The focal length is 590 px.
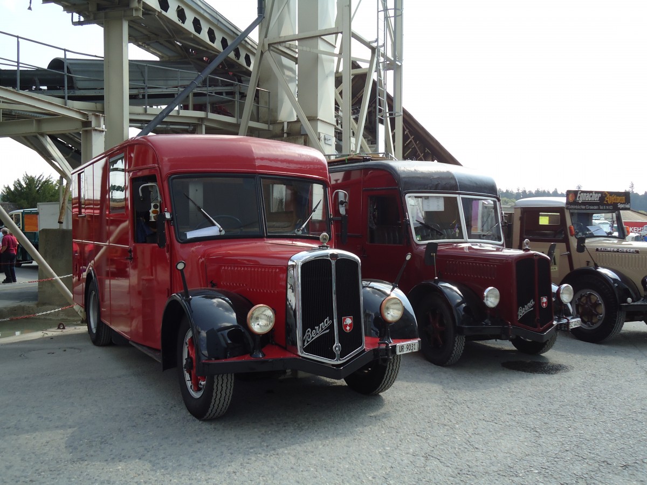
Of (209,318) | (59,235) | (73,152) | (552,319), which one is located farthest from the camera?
(73,152)

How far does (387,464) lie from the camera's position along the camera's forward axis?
4.02 metres

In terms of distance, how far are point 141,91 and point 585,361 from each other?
547 inches

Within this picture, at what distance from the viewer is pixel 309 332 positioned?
4.84 meters

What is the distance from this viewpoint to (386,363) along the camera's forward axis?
17.7 ft

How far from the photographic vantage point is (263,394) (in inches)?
224

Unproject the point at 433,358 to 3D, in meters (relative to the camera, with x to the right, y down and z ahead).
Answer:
(1.32, 1.39, 7.09)

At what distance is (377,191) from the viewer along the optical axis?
28.7 feet

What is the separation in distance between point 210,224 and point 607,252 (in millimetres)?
6632

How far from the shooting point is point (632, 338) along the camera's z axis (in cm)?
920

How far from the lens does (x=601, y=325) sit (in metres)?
8.62

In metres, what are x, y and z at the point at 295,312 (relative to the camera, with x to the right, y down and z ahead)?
(-0.23, 0.57, 4.80)

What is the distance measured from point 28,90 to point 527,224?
12.7 metres

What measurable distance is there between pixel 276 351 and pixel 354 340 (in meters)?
0.70

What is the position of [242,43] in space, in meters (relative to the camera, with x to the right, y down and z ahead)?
(-2.55, -6.29, 18.64)

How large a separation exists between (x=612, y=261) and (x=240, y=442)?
7127 mm

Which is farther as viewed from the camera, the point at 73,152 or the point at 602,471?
the point at 73,152

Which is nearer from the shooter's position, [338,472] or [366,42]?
[338,472]

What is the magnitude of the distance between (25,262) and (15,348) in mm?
20219

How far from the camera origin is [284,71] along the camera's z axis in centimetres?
1812

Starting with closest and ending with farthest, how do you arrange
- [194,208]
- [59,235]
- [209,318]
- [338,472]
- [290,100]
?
[338,472]
[209,318]
[194,208]
[59,235]
[290,100]

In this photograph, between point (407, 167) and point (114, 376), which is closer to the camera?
point (114, 376)

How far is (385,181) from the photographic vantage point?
8609mm
